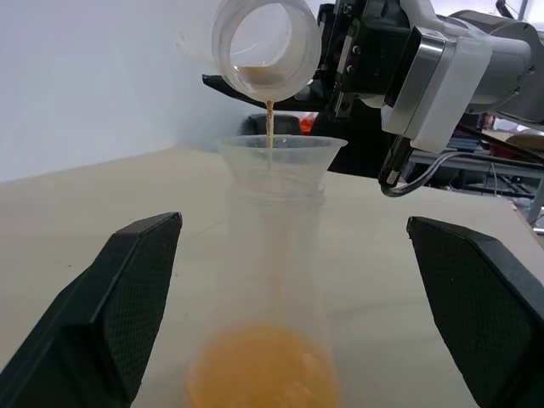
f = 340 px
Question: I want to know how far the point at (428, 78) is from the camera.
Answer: 0.147 m.

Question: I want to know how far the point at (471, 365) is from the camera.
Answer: 0.071 m.

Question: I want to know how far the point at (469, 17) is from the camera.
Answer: 0.195 m.

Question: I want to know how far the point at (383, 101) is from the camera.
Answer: 0.174 m.

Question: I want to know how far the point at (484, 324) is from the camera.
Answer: 0.067 m.

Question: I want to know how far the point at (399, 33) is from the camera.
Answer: 0.158 m.

